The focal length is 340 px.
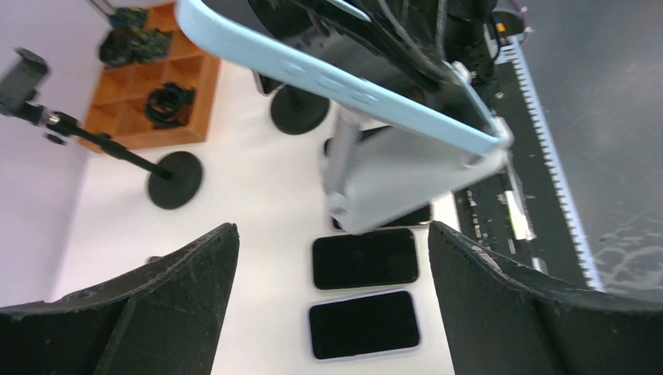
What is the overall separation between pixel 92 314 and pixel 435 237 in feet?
0.372

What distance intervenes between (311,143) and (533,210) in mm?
349

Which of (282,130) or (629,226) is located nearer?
(629,226)

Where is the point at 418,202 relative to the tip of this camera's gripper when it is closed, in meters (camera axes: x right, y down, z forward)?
(0.051, -0.010, 0.055)

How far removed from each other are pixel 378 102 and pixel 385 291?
37.0cm

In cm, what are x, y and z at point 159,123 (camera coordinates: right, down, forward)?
(-31.6, -11.7, 60.0)

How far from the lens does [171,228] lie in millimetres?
585

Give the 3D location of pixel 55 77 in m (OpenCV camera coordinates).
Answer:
(-0.564, -0.222, 0.670)

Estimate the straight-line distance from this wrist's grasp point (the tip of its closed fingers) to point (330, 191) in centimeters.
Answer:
7.4

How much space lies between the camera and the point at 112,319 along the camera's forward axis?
65 millimetres

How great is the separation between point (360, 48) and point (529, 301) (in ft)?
0.482

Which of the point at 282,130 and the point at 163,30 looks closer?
the point at 282,130

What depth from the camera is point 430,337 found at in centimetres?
42.8

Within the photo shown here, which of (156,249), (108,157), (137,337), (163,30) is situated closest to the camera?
(137,337)

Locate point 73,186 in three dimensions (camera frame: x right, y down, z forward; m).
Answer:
(-0.528, -0.005, 0.672)

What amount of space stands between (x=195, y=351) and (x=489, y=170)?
0.531 feet

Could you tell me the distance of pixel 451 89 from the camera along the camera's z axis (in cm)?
17.3

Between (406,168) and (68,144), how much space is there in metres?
0.753

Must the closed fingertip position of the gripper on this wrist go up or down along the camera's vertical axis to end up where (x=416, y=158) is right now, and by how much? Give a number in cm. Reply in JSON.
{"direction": "up", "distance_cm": 3.6}

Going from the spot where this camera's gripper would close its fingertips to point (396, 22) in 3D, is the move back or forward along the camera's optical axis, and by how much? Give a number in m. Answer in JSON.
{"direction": "forward", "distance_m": 0.023}

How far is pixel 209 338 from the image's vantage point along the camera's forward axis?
0.373 feet

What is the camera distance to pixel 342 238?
495 millimetres

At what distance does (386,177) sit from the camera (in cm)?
20.7

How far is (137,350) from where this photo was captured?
7.3cm

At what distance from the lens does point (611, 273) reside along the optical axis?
15.89 inches

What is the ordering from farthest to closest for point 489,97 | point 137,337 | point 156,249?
point 156,249, point 489,97, point 137,337

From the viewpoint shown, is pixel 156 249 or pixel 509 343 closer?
pixel 509 343
